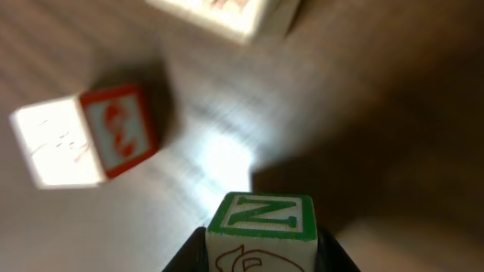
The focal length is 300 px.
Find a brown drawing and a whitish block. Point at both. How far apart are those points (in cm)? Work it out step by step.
Brown drawing: pixel (238, 264), depth ≈ 7.9 cm
Whitish block: pixel (261, 236), depth ≈ 7.6 cm
Difference in the image plane ≈ 1.0 cm
Depth difference = 7.9 - 7.6 = 0.3 cm
Distance = sqrt(difference in the image plane^2 + depth difference^2) = sqrt(1.0^2 + 0.3^2) = 1.0 cm
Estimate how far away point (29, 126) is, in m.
0.096
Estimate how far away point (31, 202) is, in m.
0.160
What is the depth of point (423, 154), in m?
0.086
